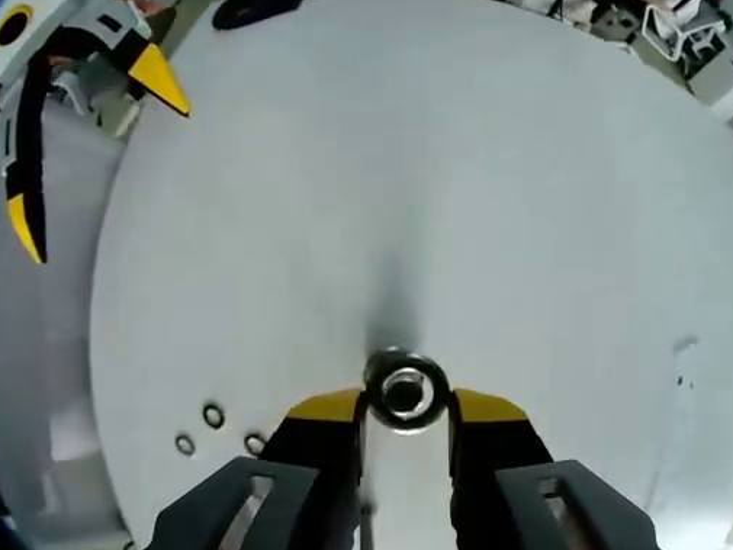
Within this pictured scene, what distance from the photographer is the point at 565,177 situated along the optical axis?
8.63 inches

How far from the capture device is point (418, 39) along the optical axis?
0.247 m

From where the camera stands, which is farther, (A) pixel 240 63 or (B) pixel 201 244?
(A) pixel 240 63

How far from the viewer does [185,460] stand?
18.4 centimetres

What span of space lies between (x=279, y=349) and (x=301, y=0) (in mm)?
383

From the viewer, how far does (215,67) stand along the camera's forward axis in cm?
24.5

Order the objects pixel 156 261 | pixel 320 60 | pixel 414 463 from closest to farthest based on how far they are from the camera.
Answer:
pixel 414 463, pixel 156 261, pixel 320 60

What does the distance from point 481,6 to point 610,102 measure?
20.7 cm

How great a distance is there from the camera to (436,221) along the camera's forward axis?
0.213m

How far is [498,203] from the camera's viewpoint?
0.705 ft

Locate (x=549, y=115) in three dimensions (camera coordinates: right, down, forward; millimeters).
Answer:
(175, -155, 231)

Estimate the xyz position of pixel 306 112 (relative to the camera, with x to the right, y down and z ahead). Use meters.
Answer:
(-0.053, -0.135, 0.230)

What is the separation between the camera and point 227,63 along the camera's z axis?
245 mm

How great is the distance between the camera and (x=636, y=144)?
228 mm

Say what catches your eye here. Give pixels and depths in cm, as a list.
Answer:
- large washer (405, 389): 12.4 cm

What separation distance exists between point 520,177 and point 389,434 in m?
0.219

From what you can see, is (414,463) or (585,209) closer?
(414,463)
